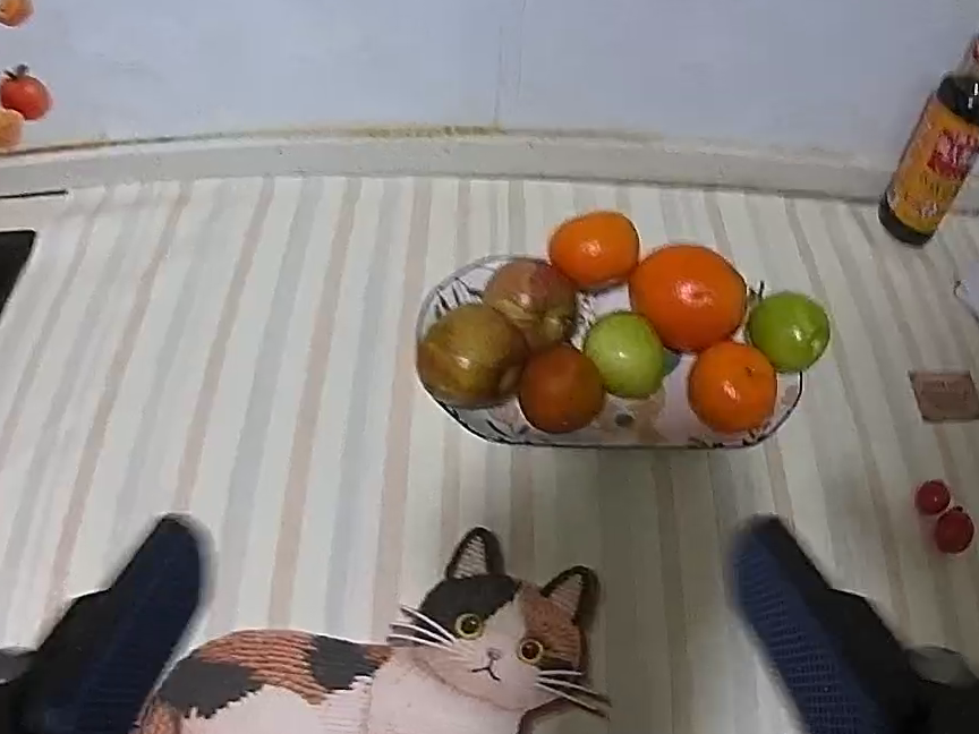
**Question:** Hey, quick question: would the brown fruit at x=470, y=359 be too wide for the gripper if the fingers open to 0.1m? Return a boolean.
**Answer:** False

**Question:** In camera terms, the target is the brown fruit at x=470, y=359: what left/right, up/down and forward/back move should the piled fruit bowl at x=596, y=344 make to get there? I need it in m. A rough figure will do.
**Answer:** 0.08m to the left; 0.01m down; 0.04m back

